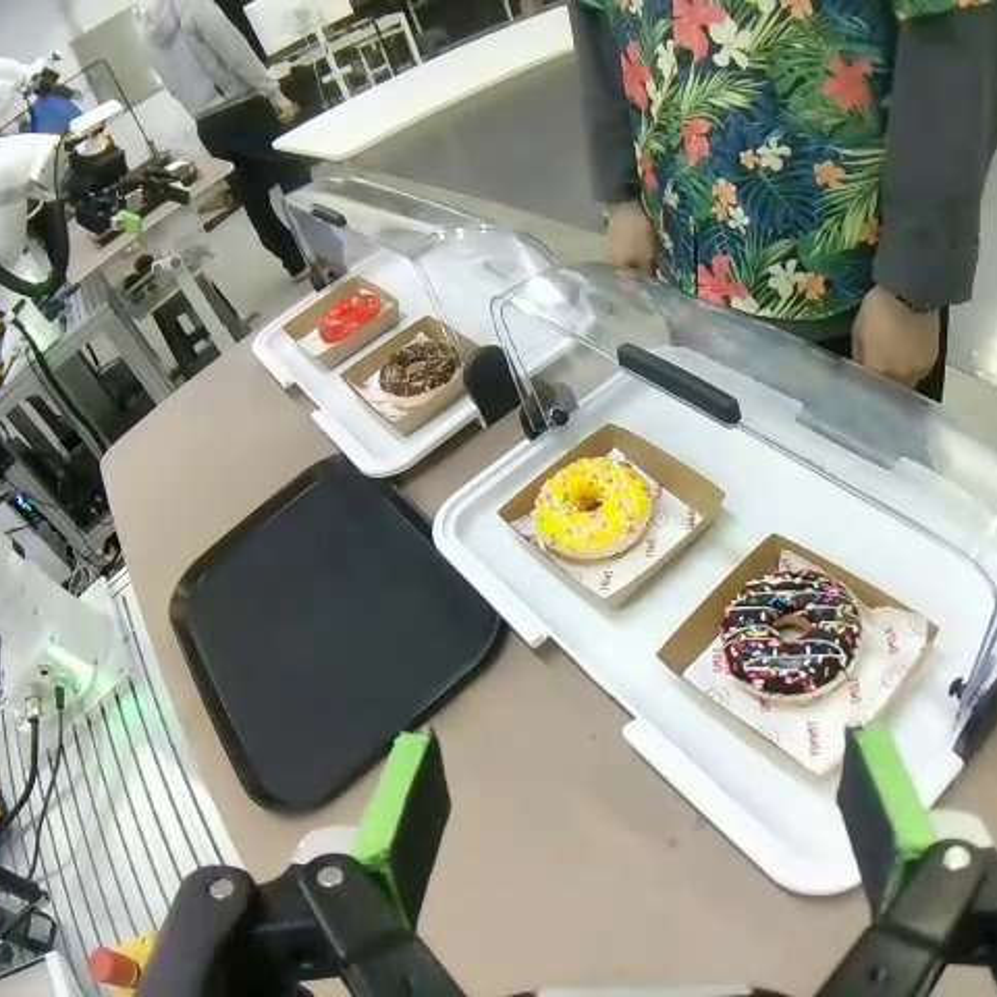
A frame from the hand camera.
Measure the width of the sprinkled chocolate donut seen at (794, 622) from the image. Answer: Best guess: 0.09 meters.
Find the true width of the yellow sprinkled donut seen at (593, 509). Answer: Looks like 0.09 meters.
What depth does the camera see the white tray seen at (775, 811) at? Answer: It's about 0.41 meters away.
